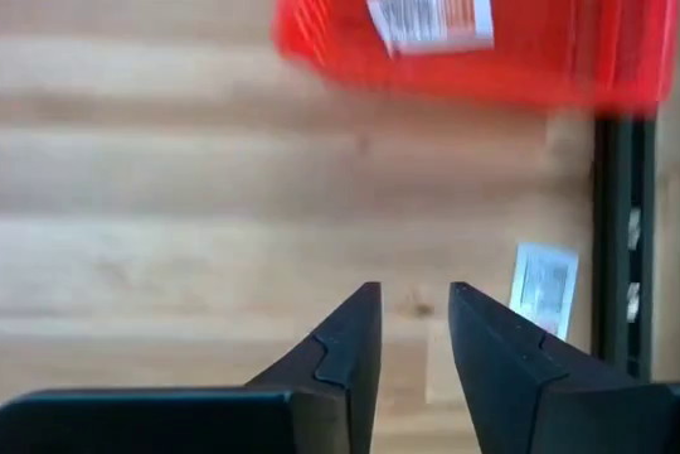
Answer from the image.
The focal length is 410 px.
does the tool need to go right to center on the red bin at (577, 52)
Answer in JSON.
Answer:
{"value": true}
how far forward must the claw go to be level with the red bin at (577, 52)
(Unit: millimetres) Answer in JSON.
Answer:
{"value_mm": 140}
